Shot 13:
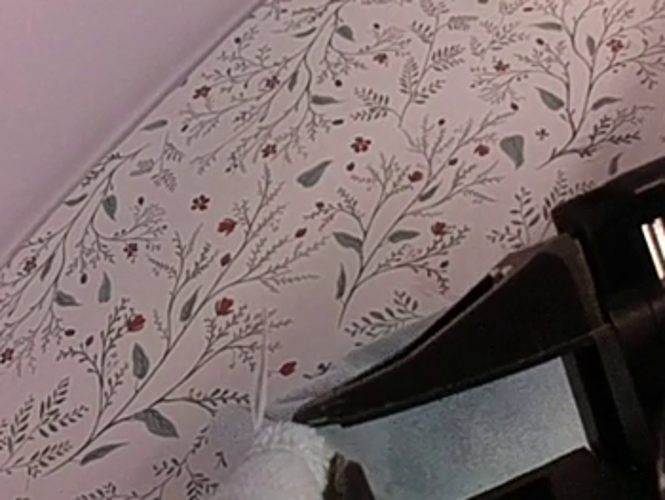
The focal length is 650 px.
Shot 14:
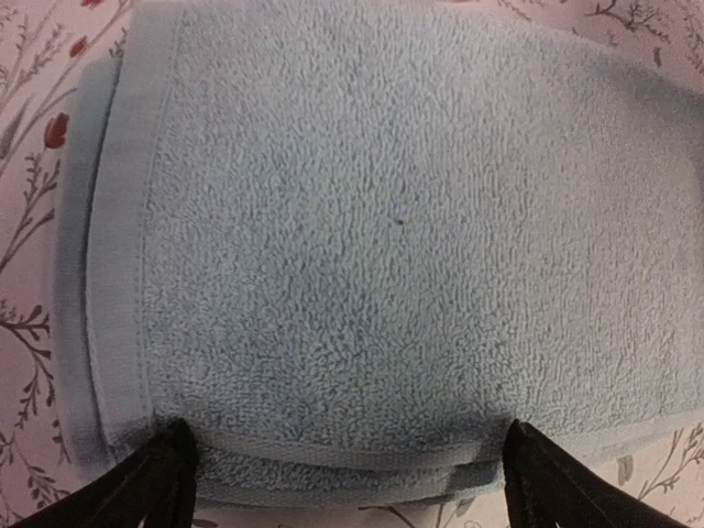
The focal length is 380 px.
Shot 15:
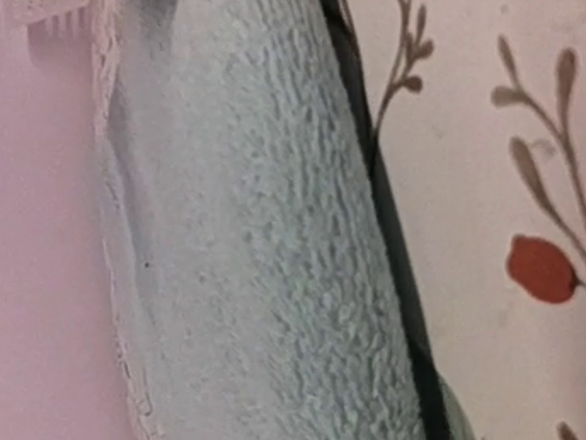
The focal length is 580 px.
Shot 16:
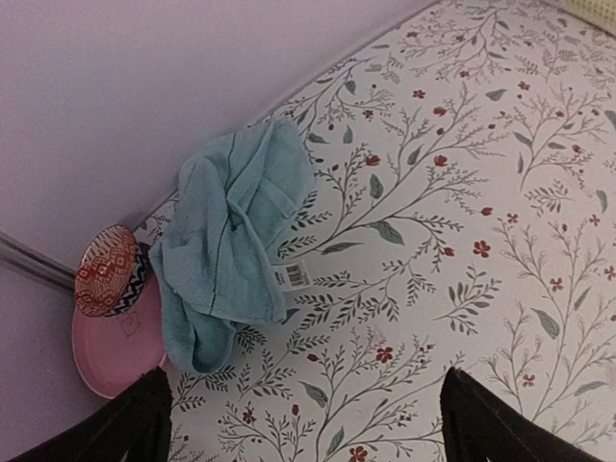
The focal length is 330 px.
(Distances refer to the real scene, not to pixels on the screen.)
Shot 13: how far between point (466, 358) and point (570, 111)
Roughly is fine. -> 0.40 m
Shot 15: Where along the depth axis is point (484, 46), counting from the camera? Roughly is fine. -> 0.07 m
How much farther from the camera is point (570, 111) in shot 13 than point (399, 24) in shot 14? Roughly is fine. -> 0.36 m
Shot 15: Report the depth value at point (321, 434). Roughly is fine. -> 0.08 m
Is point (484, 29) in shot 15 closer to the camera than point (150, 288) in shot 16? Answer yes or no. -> yes
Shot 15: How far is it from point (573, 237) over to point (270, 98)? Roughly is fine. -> 0.06 m
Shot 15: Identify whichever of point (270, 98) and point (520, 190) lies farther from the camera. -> point (270, 98)
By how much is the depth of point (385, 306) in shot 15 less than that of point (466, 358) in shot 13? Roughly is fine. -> 0.05 m
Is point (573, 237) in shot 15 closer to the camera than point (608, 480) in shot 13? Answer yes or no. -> yes
